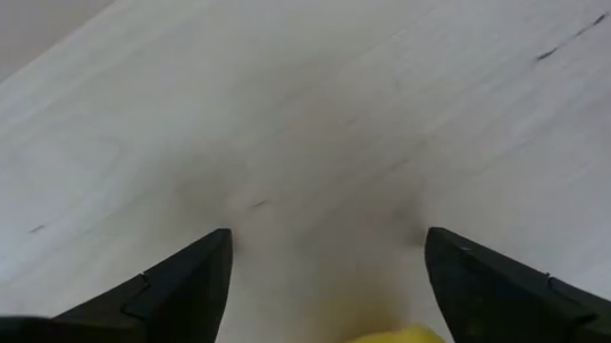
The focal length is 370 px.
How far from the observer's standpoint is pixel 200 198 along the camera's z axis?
0.356ft

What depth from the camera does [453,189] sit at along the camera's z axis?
0.115 metres

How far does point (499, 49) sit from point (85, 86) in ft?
0.386

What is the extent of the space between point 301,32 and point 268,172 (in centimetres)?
4.0

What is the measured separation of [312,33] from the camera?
0.338 feet

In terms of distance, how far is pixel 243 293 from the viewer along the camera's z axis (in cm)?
11.5

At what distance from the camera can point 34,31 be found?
0.096 metres

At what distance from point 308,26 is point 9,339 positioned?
94mm

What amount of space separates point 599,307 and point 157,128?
106 millimetres

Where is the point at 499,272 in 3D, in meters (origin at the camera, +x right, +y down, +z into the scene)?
(0.038, 0.020, 0.074)

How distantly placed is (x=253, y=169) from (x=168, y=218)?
0.030 metres

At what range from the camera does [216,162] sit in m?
0.107

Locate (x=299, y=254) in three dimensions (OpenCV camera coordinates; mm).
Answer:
(-2, 26, 114)

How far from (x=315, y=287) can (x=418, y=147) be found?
5.4 cm

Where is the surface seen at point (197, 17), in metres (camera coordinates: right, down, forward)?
(-0.030, -0.042, 0.100)

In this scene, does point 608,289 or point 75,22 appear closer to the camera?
point 75,22

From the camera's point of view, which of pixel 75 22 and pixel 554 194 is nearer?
pixel 75 22

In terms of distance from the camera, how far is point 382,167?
111mm

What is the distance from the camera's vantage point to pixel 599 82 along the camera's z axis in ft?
0.369

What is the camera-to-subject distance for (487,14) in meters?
0.106
